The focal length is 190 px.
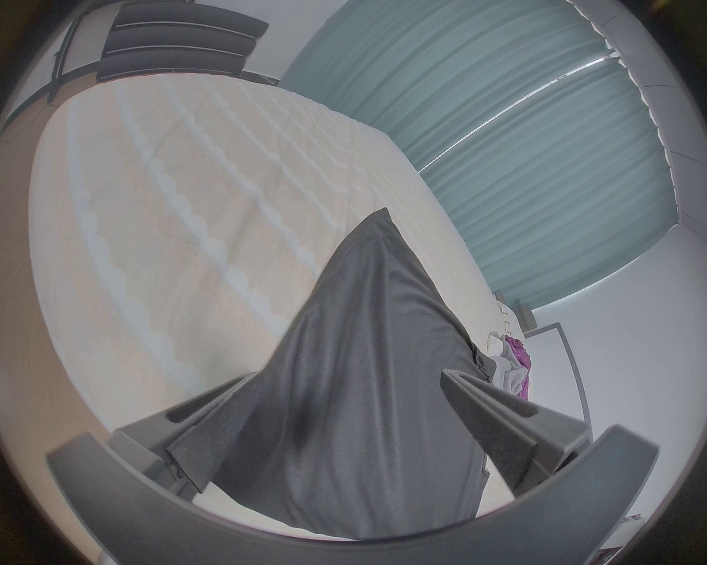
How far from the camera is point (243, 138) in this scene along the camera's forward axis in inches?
7.97

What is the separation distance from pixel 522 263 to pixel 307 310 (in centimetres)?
190.1

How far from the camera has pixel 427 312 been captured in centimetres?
32.9

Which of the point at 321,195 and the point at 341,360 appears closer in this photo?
the point at 341,360

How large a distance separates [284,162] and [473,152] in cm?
149.7

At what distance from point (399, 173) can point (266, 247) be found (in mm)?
722

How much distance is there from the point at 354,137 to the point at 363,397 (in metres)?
0.68

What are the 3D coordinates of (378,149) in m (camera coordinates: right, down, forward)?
(0.101, -0.527, 0.659)

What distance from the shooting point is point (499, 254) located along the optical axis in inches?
53.80

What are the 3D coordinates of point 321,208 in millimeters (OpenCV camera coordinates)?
(-44, -103, 252)

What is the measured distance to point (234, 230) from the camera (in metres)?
0.15

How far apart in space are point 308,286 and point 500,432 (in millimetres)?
180

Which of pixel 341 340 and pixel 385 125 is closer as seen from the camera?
pixel 341 340

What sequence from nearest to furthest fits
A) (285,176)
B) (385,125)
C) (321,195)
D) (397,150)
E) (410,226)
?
(285,176)
(321,195)
(410,226)
(397,150)
(385,125)

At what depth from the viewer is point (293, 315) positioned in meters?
0.17

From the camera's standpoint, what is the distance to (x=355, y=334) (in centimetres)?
19.8

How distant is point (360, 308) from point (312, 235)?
10.3 centimetres

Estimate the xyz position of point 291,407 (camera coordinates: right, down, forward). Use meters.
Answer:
(-0.047, 0.096, 0.126)

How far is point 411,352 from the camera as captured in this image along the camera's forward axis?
0.25m

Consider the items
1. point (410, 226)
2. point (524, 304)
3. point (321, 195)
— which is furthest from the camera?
point (524, 304)

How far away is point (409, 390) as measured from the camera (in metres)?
0.22

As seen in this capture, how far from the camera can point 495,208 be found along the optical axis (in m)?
1.20

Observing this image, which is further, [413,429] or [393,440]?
[413,429]
